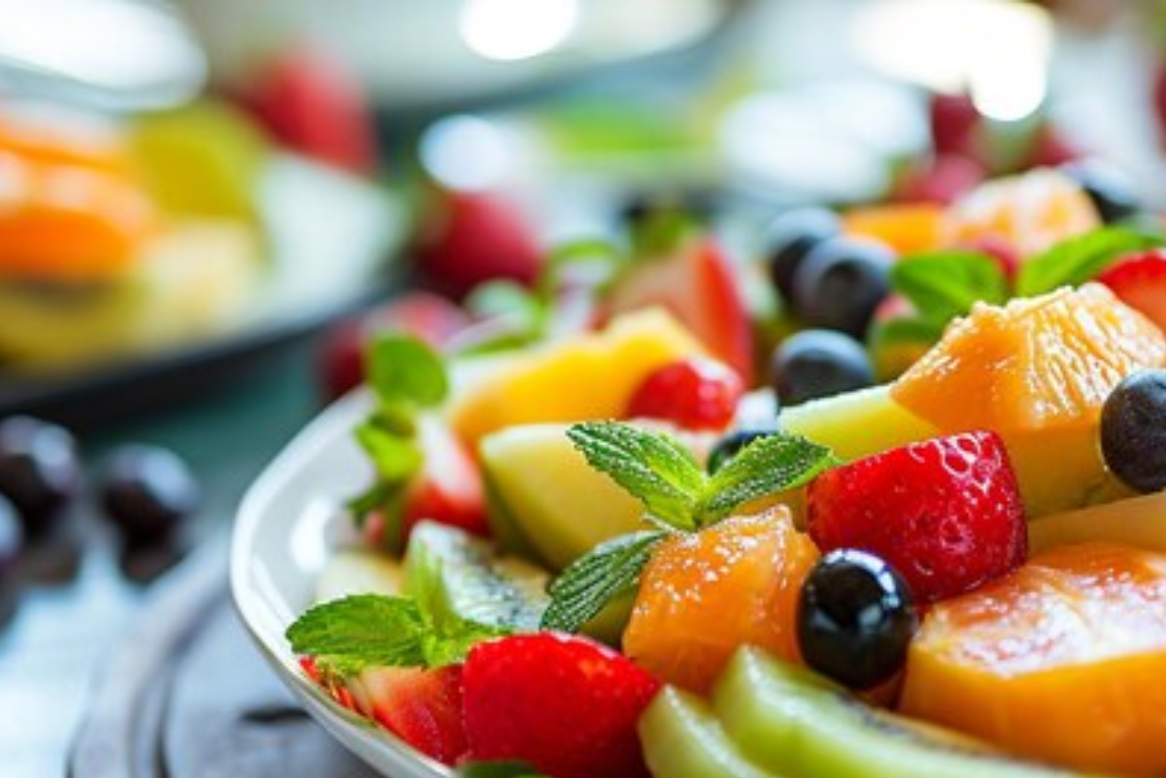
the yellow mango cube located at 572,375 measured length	41 mm.
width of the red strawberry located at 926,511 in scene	28 mm.
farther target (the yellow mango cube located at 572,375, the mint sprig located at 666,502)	The yellow mango cube.
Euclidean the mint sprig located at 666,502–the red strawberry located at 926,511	40 mm.
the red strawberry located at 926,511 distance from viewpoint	421 mm.
